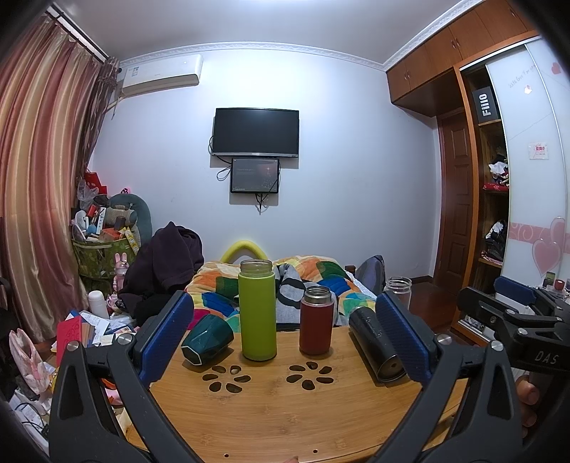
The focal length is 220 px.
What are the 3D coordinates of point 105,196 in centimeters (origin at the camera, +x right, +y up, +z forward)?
(-166.7, 30.9, 150.0)

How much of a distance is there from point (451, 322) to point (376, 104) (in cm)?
223.9

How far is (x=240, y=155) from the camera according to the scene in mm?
1741

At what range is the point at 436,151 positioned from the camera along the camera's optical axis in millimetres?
2084

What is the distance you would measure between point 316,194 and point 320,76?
1234 mm

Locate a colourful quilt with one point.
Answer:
(321, 281)

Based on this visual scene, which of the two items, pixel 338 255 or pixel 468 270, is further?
pixel 338 255

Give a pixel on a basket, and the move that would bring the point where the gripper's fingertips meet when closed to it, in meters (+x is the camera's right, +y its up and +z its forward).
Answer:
[103,256], offset (-1.400, -0.172, 1.119)

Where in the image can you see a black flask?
(378,344)

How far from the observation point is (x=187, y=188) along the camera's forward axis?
5.758 feet

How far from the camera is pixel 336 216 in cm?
198.9

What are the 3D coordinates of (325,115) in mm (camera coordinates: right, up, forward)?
(376, 1081, 1845)

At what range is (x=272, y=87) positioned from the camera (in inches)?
68.35

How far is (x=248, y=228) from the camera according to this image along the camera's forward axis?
1886mm

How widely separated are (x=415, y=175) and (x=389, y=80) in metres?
1.141

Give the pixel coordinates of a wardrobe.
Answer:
(492, 178)

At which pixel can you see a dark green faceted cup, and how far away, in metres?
(207, 340), 0.318 metres

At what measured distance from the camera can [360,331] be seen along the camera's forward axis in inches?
14.61

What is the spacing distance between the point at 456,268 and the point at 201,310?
246.4cm

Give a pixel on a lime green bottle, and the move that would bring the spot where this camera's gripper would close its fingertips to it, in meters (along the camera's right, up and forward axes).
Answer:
(257, 310), offset (-0.045, -0.095, 0.207)

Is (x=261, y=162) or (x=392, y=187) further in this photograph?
(x=392, y=187)

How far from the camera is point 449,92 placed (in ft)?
4.356

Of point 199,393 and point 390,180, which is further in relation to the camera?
point 390,180
